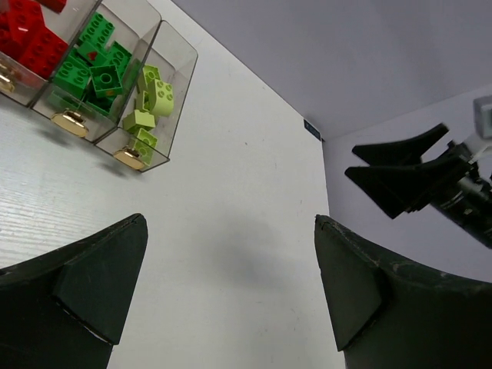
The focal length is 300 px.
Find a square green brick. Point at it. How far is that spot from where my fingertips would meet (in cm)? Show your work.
Where the fingertips would meet: at (229, 221), depth ≈ 14.9 cm
Square green brick: at (137, 121), depth ≈ 41.7 cm
Forward = object depth - fingertip depth = 41.7 - 14.9 = 26.8 cm
Right of the fingertips ≈ -13.7 cm
Down from the fingertips ≈ -10.9 cm
Total distance = √(forward² + right² + down²) = √(26.8² + (-13.7)² + (-10.9)²) = 32.0 cm
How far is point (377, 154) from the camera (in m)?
0.433
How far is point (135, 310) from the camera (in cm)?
38.5
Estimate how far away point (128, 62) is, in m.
0.446
